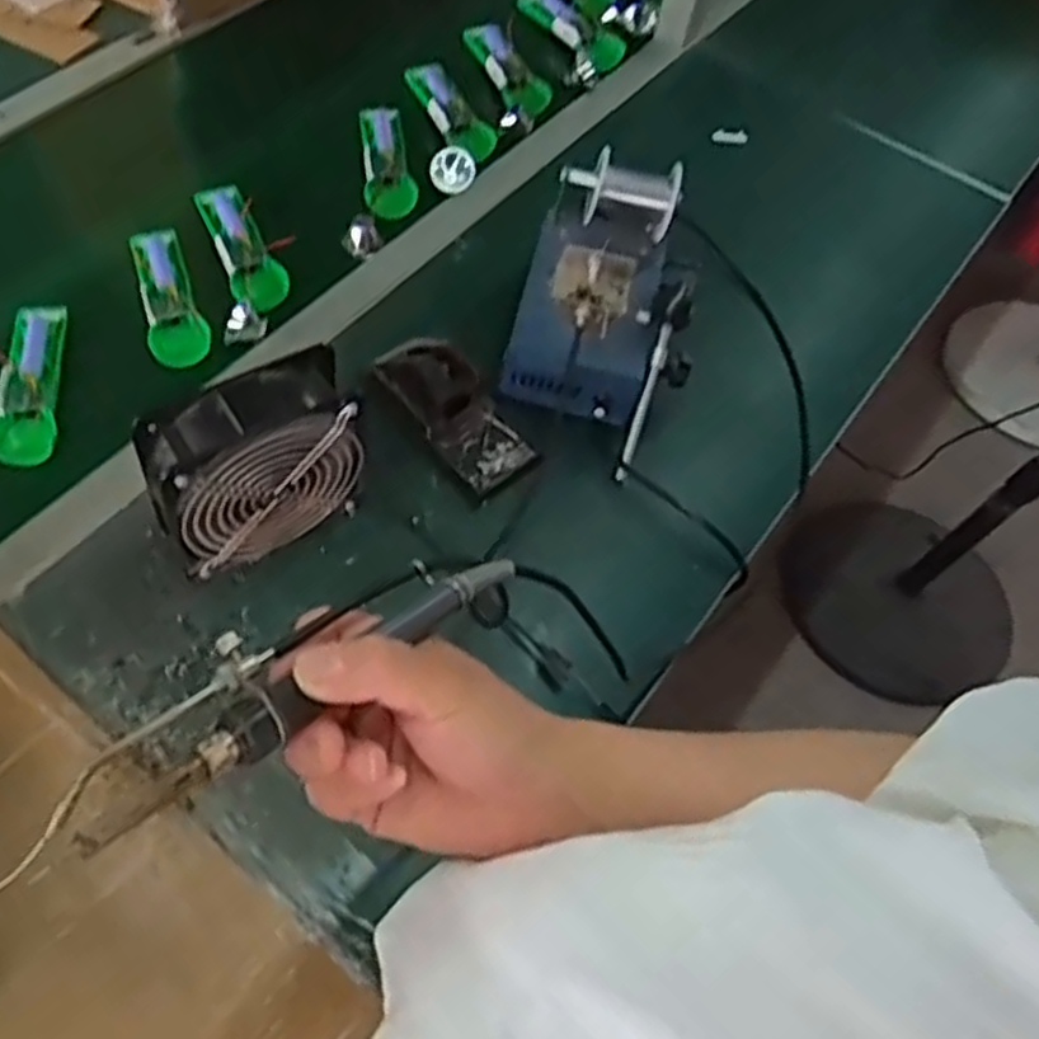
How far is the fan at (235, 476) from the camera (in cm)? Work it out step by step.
Edge pixels: (154, 512), (359, 413)
True size ≈ 17.0 cm
Size in the image = √((359 − 154)² + (512 − 413)²) = 228 px
Focal length ≈ 940 px
Distance = focal length × true size / size in the image = 940 × 17.0 / 228 = 70.1 cm
